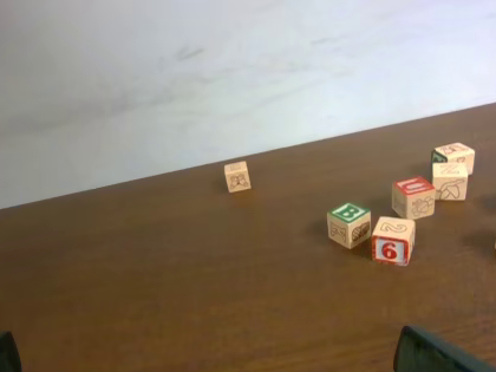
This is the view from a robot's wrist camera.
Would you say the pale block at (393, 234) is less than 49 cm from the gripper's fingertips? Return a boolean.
true

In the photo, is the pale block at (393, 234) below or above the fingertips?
above

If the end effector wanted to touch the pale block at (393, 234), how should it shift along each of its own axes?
right 15.9 cm / down 8.9 cm / forward 21.7 cm

